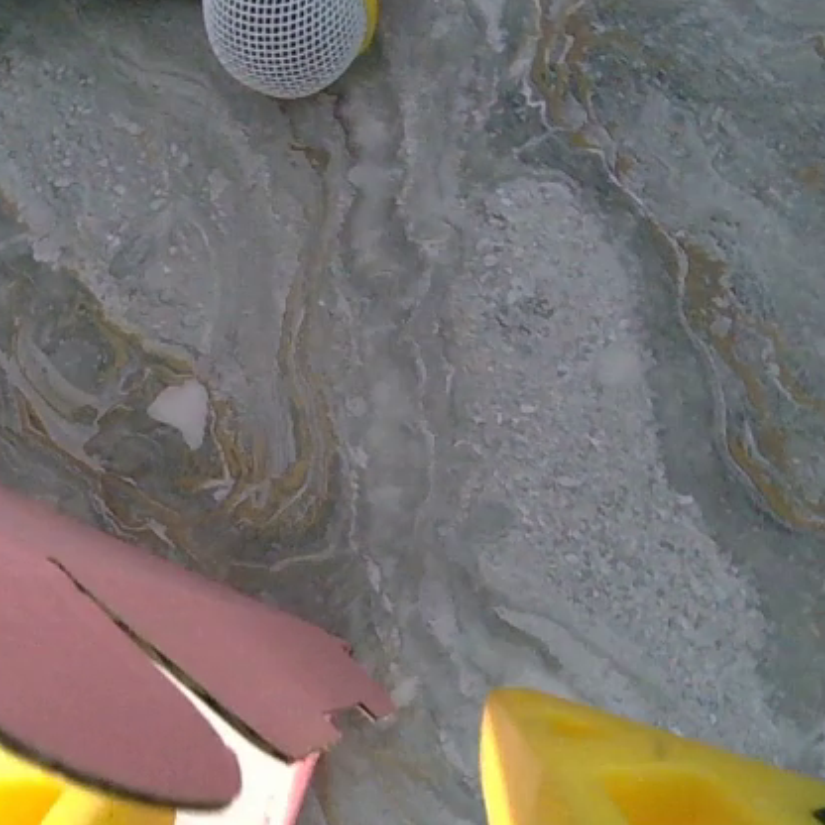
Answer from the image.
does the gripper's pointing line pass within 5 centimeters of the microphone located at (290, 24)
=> no
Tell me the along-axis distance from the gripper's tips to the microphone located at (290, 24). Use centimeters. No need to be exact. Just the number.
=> 17
